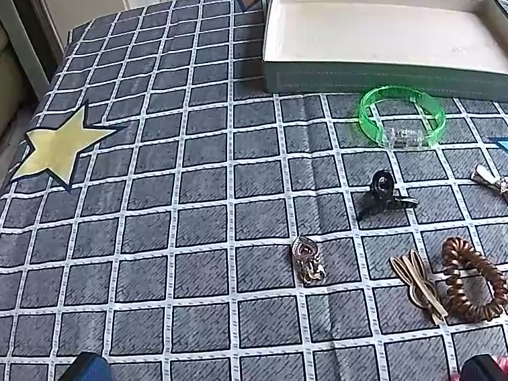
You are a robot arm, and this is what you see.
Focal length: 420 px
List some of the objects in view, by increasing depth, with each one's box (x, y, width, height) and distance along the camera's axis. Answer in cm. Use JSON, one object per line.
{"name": "silver hair clip", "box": [291, 236, 34, 49], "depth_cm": 26.8}
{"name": "black hair claw clip", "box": [357, 170, 61, 52], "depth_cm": 28.2}
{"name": "green plastic headband", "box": [357, 85, 89, 63], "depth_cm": 32.9}

